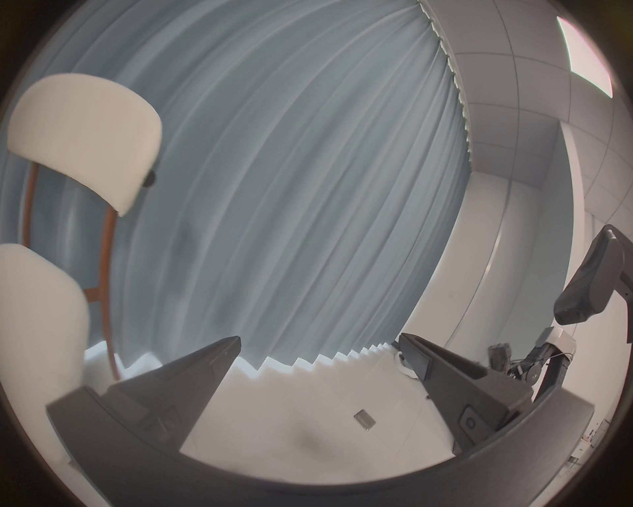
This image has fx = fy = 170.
Question: How far is it from the spot at pixel (301, 210) over to the spot at pixel (322, 97), in metres? Return JSON.
Answer: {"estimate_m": 0.425}

Question: camera to the spot at pixel (187, 273) distance pls
Measure in metres. Return JSON.
Answer: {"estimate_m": 0.438}

Question: Give me the range from the camera to the spot at pixel (216, 114). Measure in metres. Return JSON.
Answer: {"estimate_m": 0.343}

Question: Work out which of the spot at pixel (211, 143) and the spot at pixel (267, 305) is closer to the camera. Return JSON.
Answer: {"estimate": "spot at pixel (211, 143)"}

